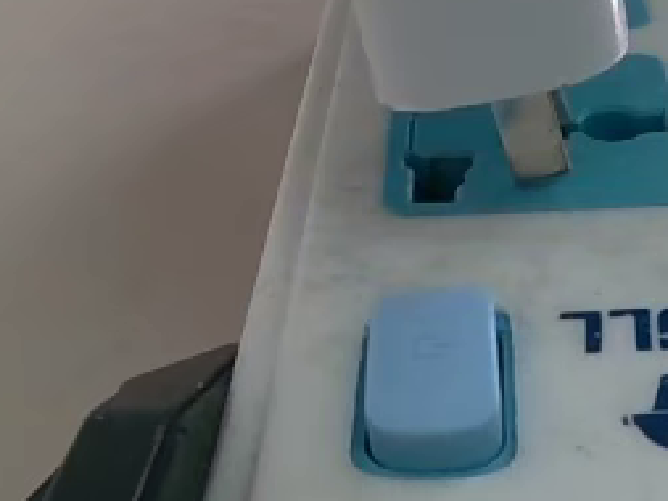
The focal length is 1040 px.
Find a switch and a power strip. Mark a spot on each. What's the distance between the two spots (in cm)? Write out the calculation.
Switch: at (434, 381), depth ≈ 8.4 cm
Power strip: at (568, 431), depth ≈ 8.3 cm
Gap across the image ≈ 1.1 cm
Depth gap = 8.4 − 8.3 = 0.1 cm
Total distance = √(gap across the image² + depth gap²) = √(1.1² + 0.1²) = 1.1 cm
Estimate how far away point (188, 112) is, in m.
0.190
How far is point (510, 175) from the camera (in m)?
0.111
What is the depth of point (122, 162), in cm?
17.9
